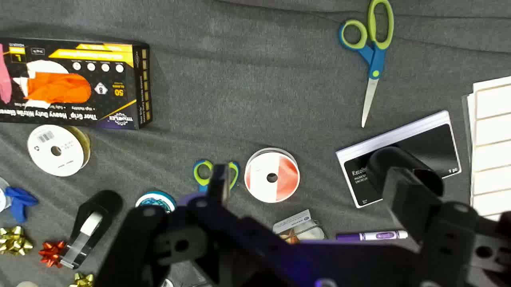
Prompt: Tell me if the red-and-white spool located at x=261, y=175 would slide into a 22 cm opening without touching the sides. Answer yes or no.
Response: Yes.

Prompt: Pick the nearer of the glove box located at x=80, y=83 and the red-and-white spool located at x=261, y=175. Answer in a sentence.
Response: The closer one is the glove box.

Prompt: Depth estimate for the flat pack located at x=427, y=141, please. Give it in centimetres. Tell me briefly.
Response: 50.3 cm, roughly.

